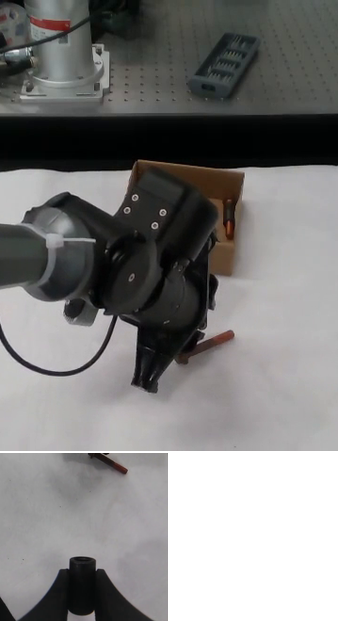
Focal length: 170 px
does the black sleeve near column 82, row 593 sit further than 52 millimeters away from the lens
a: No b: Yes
b: Yes
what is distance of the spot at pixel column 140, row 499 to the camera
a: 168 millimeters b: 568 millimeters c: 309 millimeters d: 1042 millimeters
c: 309 millimeters
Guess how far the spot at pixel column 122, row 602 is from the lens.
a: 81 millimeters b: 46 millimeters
a: 81 millimeters
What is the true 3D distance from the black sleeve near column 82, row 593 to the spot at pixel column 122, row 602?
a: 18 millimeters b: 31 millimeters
b: 31 millimeters
